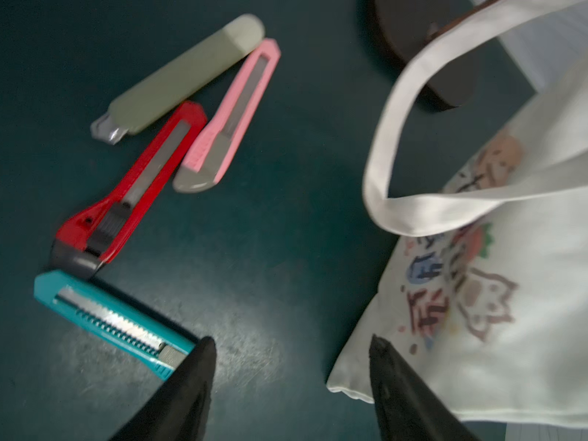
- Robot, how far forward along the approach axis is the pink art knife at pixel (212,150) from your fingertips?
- about 6.1 in
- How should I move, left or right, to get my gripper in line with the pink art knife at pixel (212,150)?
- left
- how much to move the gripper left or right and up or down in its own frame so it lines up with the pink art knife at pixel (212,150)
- 2.8 in left / 1.5 in up
